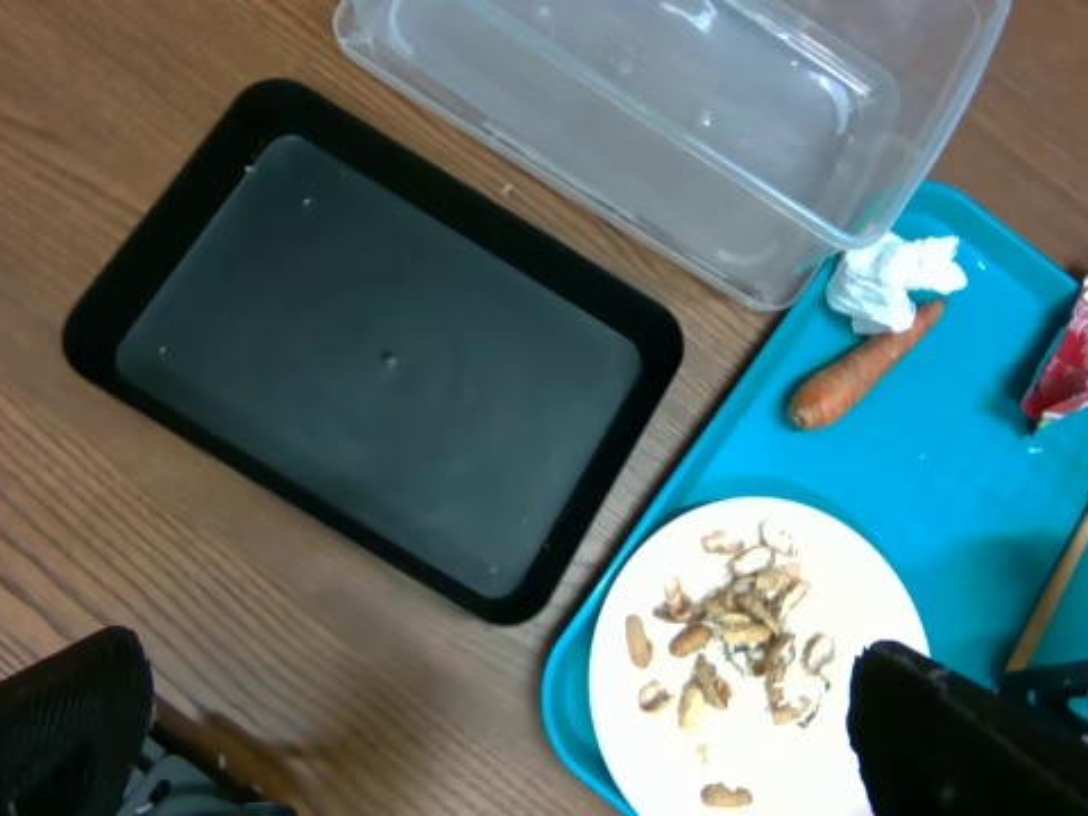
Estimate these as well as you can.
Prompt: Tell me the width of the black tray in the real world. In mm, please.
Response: about 192mm

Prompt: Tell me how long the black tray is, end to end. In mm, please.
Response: about 275mm

